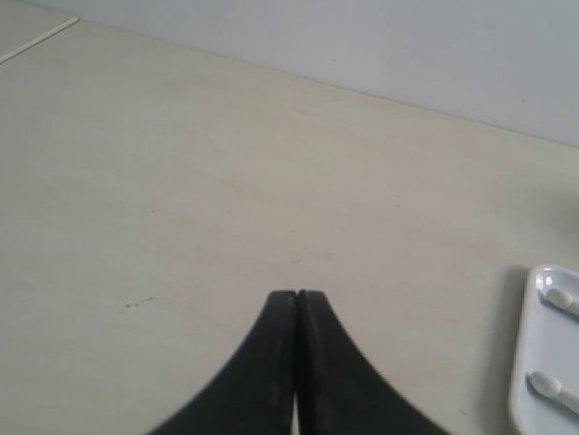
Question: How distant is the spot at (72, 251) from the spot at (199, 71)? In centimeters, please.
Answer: ~34.3 cm

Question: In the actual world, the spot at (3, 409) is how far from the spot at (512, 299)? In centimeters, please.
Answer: Roughly 34.7 cm in a straight line.

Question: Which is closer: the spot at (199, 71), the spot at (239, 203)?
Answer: That's the spot at (239, 203).

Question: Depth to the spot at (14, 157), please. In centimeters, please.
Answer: It's roughly 40.3 cm from the lens.

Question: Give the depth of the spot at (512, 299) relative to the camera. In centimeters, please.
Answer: Around 38.9 cm.

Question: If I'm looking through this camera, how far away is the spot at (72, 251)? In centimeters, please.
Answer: It's 33.8 cm away.

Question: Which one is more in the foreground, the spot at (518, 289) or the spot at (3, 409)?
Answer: It looks like the spot at (3, 409) is nearer.

